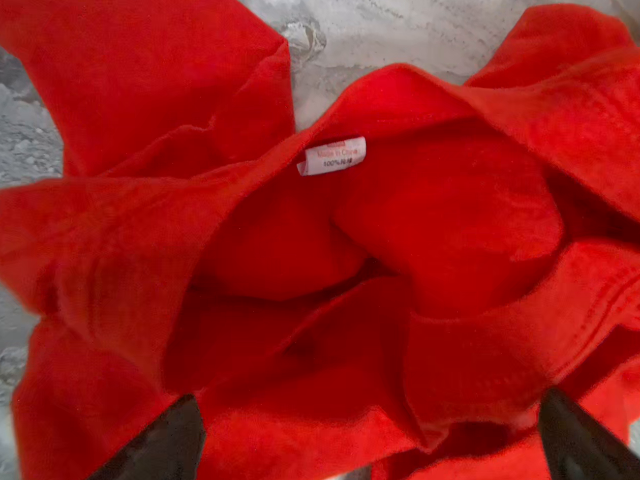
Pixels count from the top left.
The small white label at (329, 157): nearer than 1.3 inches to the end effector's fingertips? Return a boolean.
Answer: false
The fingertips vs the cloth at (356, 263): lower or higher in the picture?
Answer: lower
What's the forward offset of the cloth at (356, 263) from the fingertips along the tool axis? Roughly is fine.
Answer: approximately 2 inches
